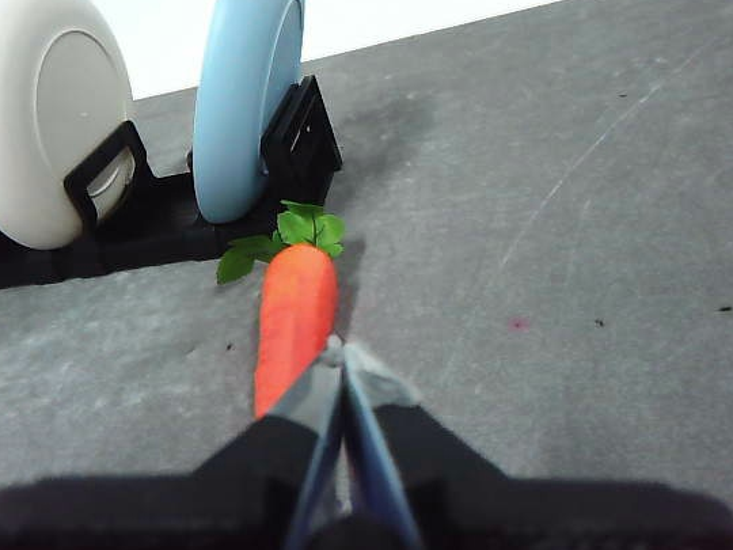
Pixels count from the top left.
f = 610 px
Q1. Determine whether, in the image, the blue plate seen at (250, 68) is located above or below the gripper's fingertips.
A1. The blue plate seen at (250, 68) appears above the gripper's fingertips in the image.

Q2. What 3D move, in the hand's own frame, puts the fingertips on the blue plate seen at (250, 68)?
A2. The TCP reaches the blue plate seen at (250, 68) after a tool-frame translation of 2.0 inches to the left, 1.5 inches up and 9.1 inches forward.

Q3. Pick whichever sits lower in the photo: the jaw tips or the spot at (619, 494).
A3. The spot at (619, 494) is lower in the photo.

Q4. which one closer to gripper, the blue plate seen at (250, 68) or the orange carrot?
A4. Of the blue plate and the orange carrot, the one closer to the gripper's fingertips is the orange carrot.

